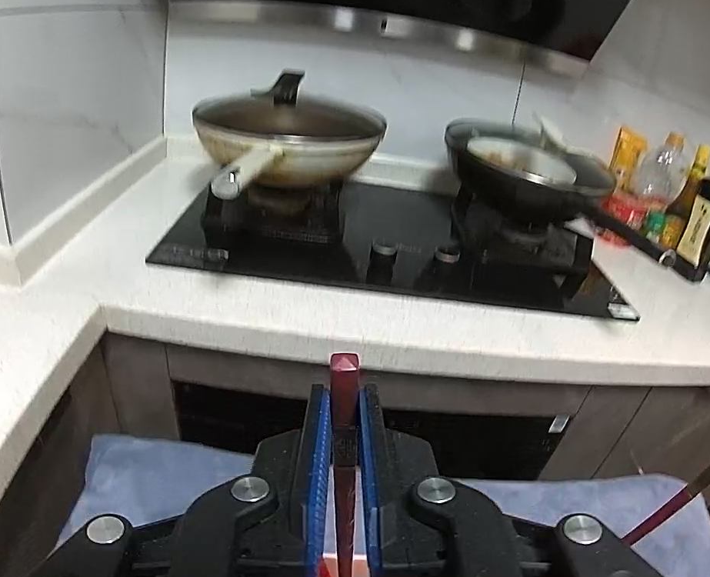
> In three-dimensional space, how far apart are the white counter at column 419, row 329 and the lidded wok at column 288, row 144? I need it in inches.
12.1 inches
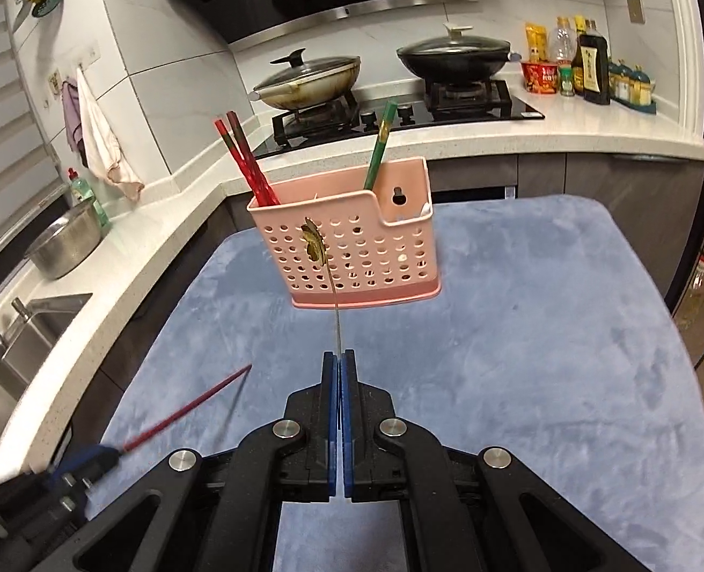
> In three-dimensional space, how far apart are the surface at column 441, row 137 and the surface at column 591, row 232? I need it in inches.
14.2 inches
